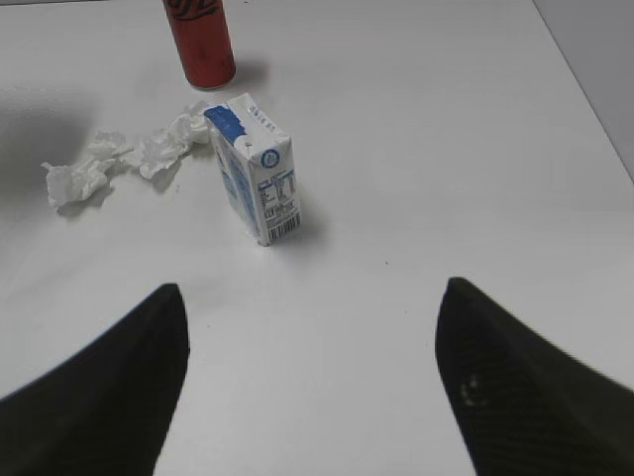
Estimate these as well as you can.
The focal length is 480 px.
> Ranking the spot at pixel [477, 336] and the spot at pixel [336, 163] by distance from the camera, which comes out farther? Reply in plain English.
The spot at pixel [336, 163] lies farther out.
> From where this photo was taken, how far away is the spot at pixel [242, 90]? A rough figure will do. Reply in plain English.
529 mm, roughly.
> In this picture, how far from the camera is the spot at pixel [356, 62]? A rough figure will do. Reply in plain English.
About 550 mm from the camera.
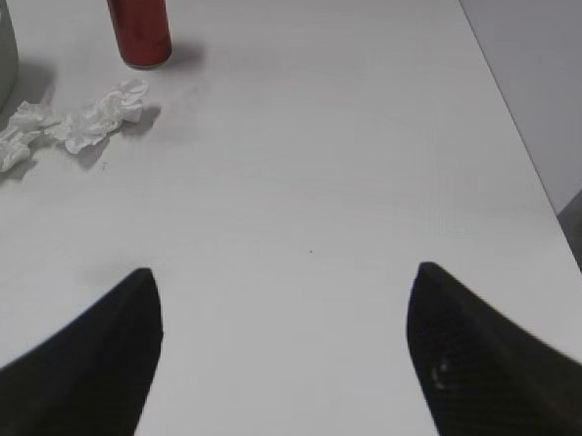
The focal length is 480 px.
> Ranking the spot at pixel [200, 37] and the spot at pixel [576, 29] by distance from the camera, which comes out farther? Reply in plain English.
The spot at pixel [200, 37] lies farther out.
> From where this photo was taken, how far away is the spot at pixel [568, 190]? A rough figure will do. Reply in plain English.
429 mm, roughly.
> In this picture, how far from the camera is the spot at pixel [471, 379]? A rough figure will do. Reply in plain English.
About 89 mm from the camera.
